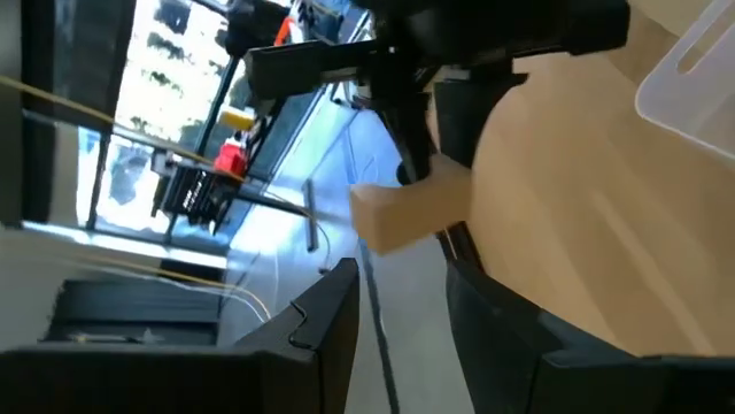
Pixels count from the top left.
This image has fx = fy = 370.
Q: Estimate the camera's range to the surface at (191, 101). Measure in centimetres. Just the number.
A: 347.3
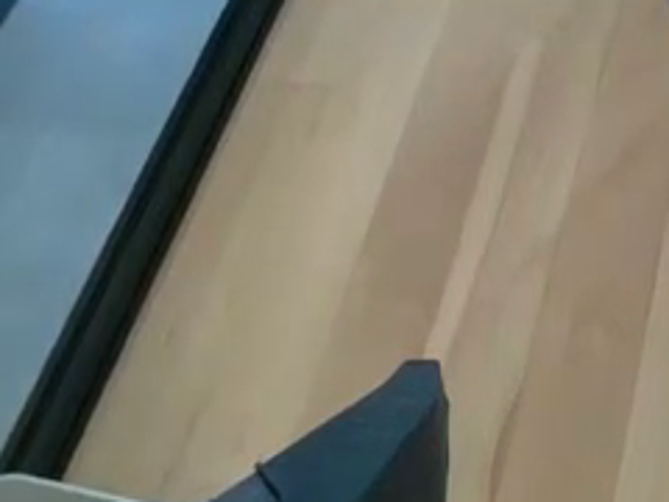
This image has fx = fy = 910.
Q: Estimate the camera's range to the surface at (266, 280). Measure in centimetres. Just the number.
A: 45.5
